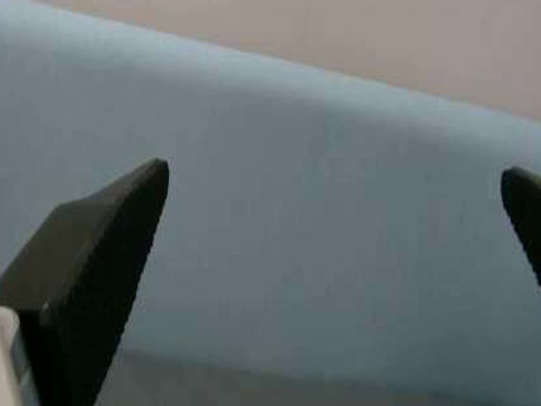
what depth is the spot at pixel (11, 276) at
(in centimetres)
8.0
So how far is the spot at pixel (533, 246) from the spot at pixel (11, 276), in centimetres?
11.5
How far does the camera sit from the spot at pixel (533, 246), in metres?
0.101
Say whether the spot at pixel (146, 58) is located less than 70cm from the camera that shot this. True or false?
True.
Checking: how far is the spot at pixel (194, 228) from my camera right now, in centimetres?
35.1
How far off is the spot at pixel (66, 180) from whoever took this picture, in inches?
13.5
